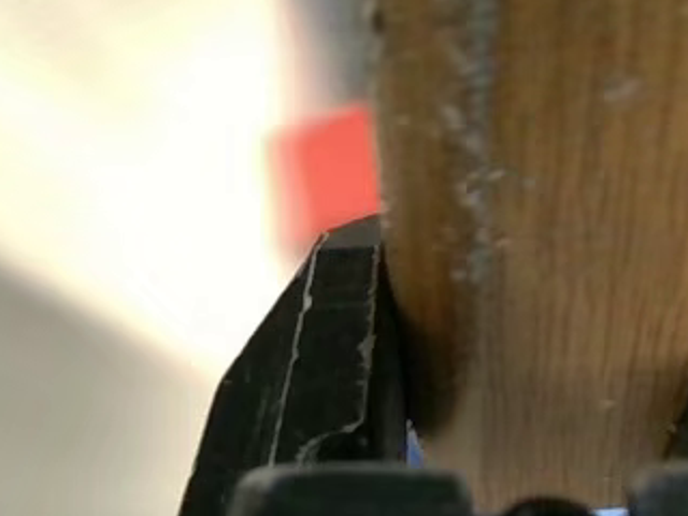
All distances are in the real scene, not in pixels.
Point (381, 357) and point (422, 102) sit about 0.022 metres from each other.
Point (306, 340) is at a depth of 0.073 metres.
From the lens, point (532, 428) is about 0.077 metres away.
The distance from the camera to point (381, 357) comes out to 0.072 metres.
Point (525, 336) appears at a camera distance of 0.066 metres.
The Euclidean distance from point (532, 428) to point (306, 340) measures 0.023 metres.
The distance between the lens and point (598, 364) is 0.069 metres.
